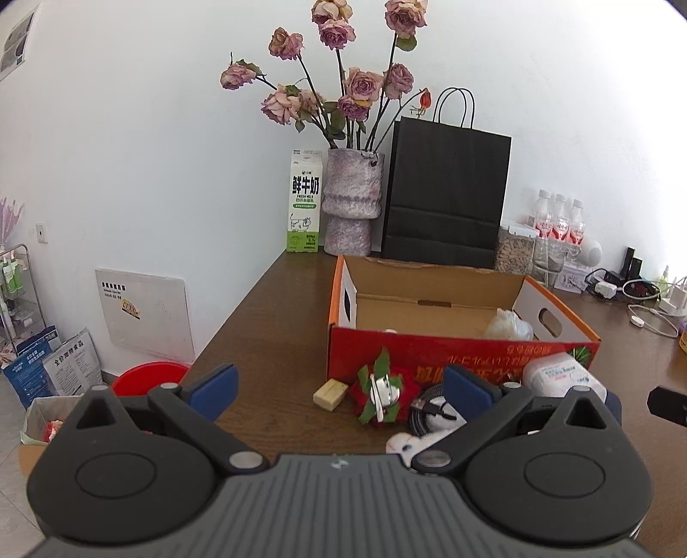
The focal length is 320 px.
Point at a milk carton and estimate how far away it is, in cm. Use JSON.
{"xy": [306, 163], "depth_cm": 67.1}
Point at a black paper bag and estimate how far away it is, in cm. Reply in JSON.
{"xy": [447, 173], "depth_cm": 63.5}
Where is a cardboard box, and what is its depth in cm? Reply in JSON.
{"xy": [440, 308], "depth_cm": 51.2}
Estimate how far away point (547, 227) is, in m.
0.70
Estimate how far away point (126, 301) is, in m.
0.97
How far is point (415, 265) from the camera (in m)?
0.50
